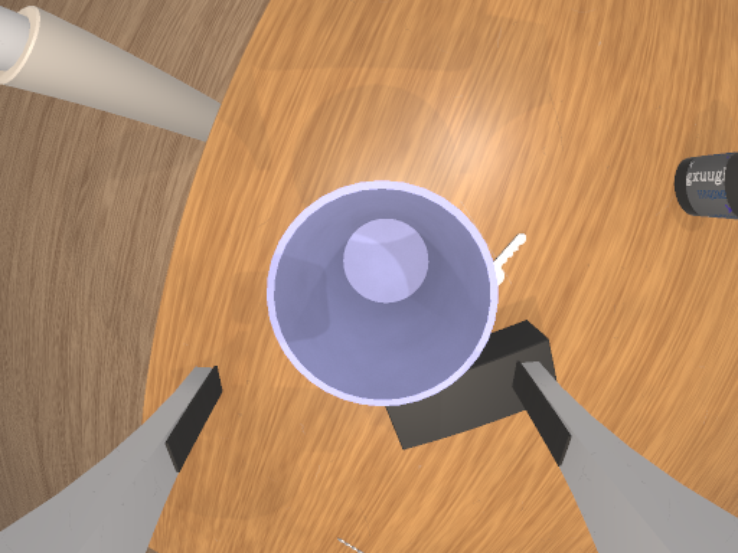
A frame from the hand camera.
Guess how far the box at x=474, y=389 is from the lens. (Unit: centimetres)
22.2 cm

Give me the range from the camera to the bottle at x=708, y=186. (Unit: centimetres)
19.0 cm

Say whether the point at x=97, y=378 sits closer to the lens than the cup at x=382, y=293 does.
no

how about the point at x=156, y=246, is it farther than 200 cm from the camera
no

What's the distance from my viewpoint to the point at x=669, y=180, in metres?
0.231 m

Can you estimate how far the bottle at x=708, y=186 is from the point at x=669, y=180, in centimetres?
4.2 cm

